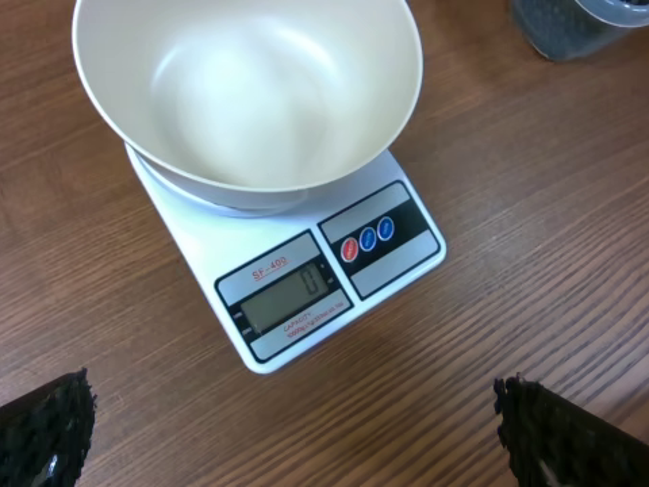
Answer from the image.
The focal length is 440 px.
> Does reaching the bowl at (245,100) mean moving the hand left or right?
left
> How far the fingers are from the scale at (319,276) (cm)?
17 cm
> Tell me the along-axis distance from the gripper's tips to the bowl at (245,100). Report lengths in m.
0.21 m
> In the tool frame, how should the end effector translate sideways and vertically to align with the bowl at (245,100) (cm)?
4 cm left; 3 cm up
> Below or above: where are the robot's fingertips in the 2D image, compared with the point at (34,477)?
above
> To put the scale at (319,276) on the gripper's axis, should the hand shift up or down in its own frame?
down
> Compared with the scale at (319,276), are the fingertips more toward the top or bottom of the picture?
bottom
